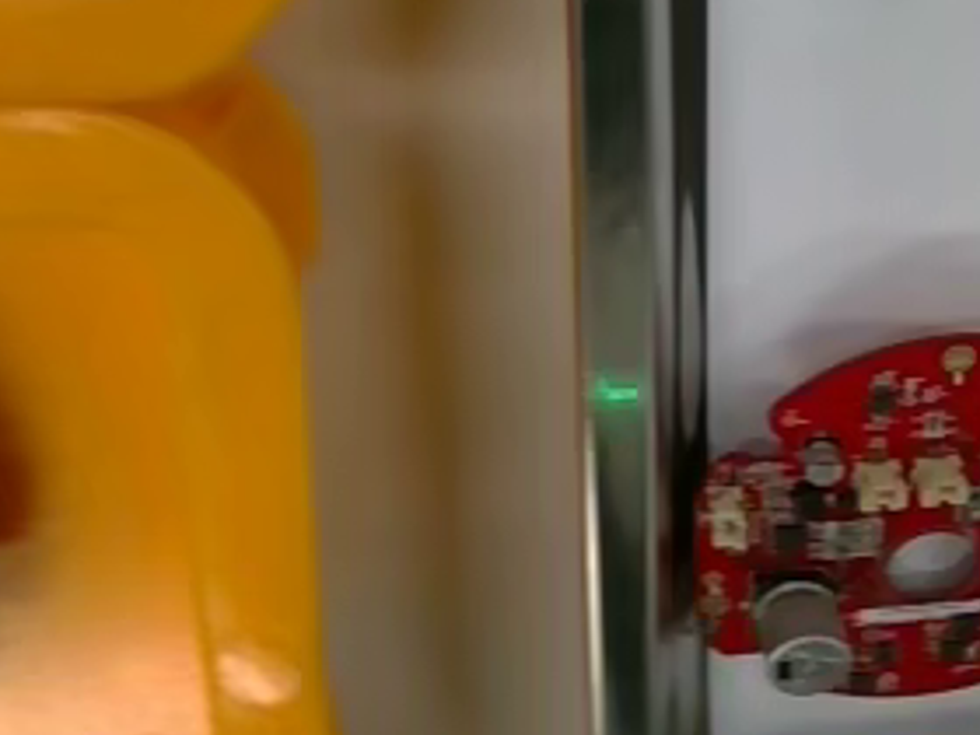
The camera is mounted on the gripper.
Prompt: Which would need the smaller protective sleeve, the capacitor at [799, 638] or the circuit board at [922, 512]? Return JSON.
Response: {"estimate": "the capacitor"}

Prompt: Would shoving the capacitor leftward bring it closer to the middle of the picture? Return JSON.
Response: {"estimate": "yes"}

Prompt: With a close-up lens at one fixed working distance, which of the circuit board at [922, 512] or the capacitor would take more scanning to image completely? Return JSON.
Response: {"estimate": "the circuit board"}

